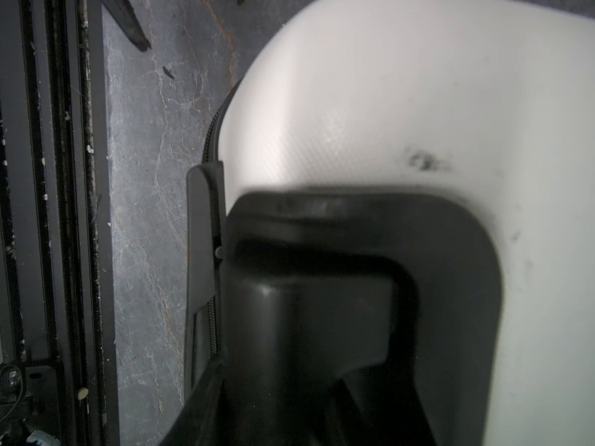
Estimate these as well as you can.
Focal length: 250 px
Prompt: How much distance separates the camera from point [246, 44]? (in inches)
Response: 10 in

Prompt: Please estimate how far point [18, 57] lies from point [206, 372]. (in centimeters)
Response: 31 cm

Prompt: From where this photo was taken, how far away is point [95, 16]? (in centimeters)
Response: 21 cm

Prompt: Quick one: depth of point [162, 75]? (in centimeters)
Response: 23 cm

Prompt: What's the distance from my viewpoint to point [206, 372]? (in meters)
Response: 0.07 m

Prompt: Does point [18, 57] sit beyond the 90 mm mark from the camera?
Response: Yep

